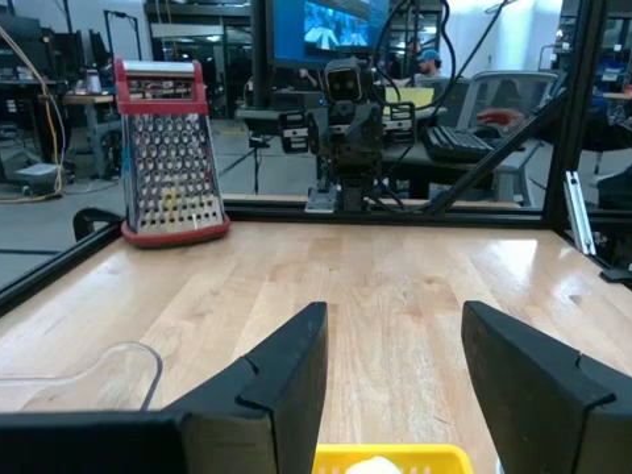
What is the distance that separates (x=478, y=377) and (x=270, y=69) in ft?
3.915

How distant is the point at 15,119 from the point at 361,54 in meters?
4.455

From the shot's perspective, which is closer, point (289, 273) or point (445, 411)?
point (445, 411)

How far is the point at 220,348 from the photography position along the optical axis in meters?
0.411

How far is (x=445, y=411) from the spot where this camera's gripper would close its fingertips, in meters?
0.257

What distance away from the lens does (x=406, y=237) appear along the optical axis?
68.5 centimetres

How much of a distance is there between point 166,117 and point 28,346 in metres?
0.331

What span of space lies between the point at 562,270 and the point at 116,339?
551 mm

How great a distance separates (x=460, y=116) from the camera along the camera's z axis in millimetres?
1618

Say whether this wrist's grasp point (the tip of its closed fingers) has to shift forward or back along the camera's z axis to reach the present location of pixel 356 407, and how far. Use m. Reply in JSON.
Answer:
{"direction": "forward", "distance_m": 0.223}

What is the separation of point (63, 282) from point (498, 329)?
1.895 feet

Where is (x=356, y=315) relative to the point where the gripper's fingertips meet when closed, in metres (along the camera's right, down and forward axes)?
(0.024, 0.065, 0.352)

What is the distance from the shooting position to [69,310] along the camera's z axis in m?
0.480

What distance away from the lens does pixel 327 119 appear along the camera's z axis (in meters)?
0.567

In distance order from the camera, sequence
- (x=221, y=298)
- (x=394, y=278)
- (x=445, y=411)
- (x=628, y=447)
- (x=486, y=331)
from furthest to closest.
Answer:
(x=394, y=278)
(x=221, y=298)
(x=445, y=411)
(x=486, y=331)
(x=628, y=447)

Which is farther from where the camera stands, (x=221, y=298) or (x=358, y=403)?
(x=221, y=298)

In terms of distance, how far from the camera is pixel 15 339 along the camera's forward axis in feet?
1.413

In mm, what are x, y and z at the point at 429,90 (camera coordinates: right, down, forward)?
(359, -461, 1317)

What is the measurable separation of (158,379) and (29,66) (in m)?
4.477

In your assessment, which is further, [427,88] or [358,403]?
[427,88]

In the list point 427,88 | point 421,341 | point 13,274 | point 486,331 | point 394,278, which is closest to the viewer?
point 486,331

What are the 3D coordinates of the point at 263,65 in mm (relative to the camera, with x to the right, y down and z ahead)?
(-139, -469, 1185)

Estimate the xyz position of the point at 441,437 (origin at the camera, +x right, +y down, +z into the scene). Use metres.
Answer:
(0.091, 0.145, 0.299)

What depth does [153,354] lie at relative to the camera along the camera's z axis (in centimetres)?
40.2

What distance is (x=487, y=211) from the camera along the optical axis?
0.756 metres

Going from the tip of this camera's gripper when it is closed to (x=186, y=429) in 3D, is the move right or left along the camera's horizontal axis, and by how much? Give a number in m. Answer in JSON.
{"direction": "left", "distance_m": 0.031}

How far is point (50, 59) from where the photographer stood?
4108 mm
